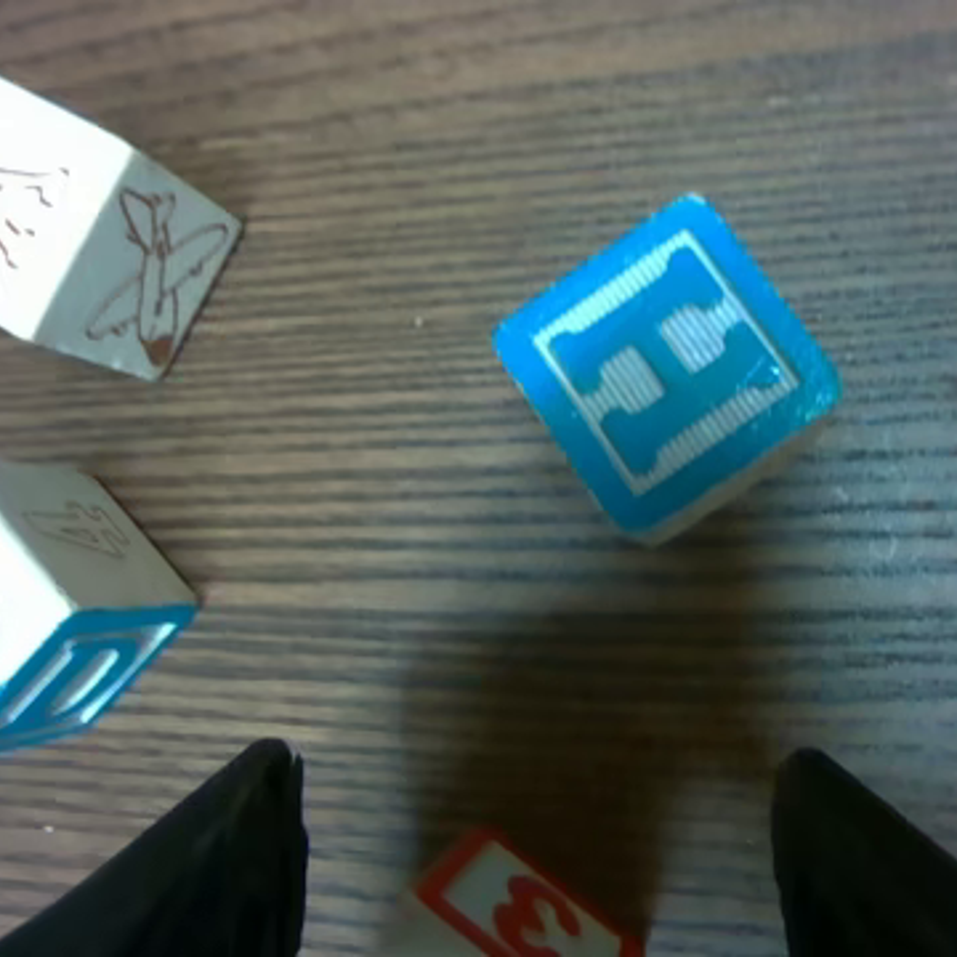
Measured from the fingertips, the small wooden cube at pixel 73,243 is 9.8 centimetres away.
